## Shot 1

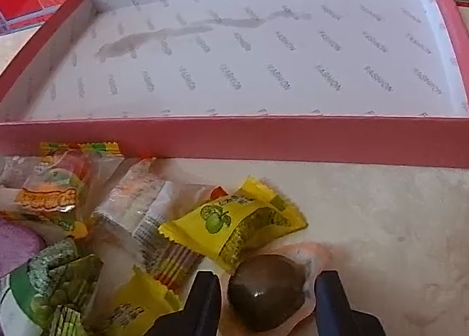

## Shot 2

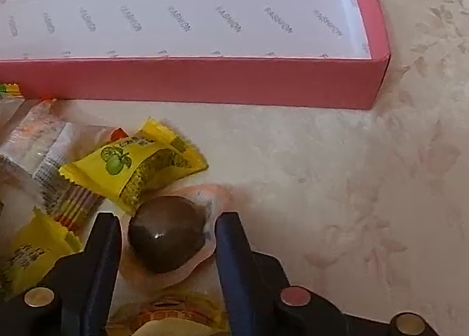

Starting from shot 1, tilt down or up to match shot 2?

down

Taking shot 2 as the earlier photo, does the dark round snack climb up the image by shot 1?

no

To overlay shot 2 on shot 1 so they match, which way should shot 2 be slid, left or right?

right

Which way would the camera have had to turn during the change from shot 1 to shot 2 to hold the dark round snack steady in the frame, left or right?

left

